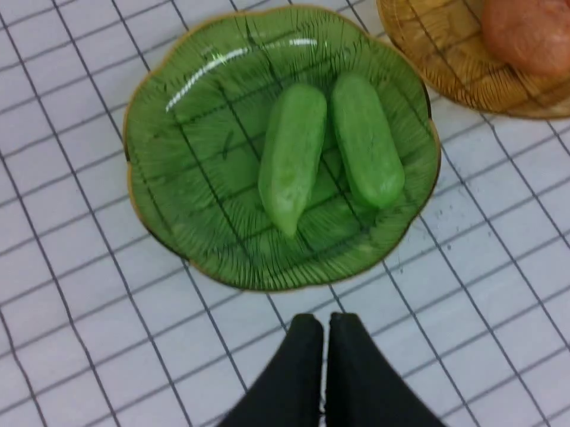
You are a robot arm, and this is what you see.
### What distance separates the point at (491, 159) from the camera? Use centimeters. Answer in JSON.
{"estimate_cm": 46.6}

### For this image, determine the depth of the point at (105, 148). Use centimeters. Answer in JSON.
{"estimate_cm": 46.7}

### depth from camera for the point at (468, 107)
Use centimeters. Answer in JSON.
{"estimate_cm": 43.4}

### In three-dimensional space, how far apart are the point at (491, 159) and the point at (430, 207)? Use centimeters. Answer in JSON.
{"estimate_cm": 7.4}

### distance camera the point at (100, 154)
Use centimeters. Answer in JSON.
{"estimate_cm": 46.6}

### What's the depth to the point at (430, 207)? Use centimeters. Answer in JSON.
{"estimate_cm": 45.2}

